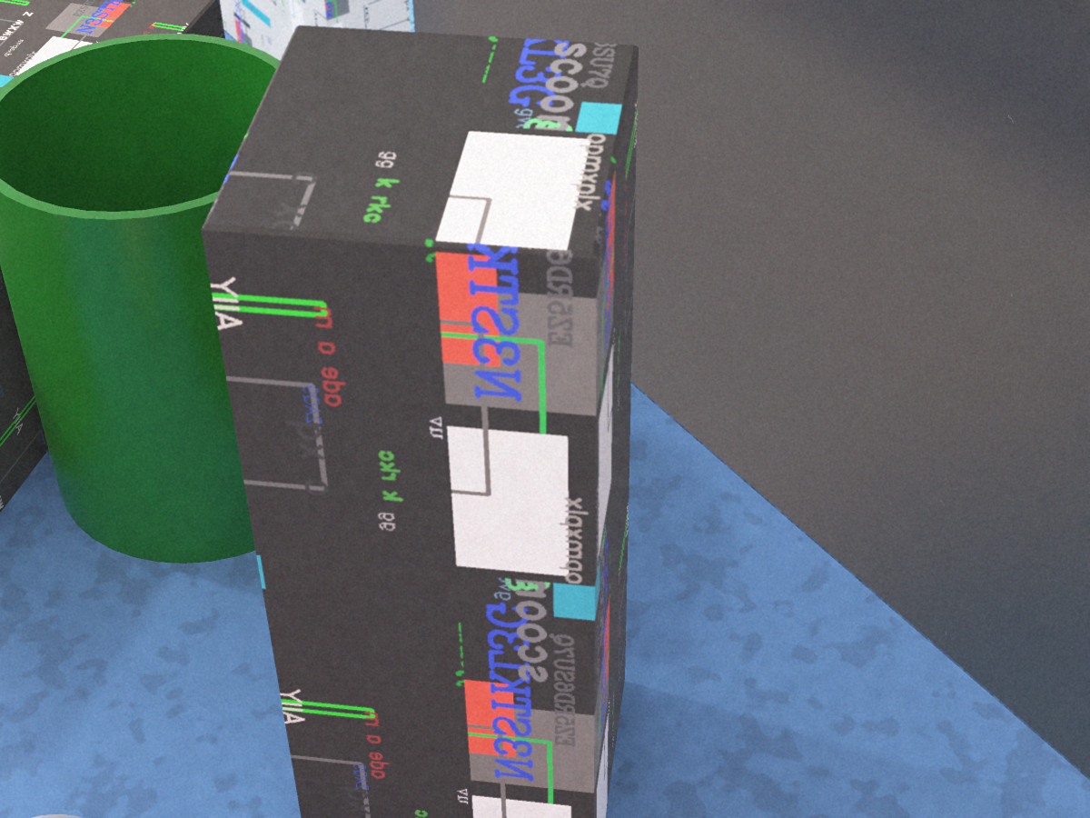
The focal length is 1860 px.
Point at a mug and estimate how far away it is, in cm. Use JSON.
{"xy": [129, 282], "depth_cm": 44.1}
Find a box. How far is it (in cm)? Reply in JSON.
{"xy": [437, 412], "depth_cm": 32.9}
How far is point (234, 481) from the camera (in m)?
0.49
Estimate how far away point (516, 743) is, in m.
0.39
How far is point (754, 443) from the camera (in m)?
0.73
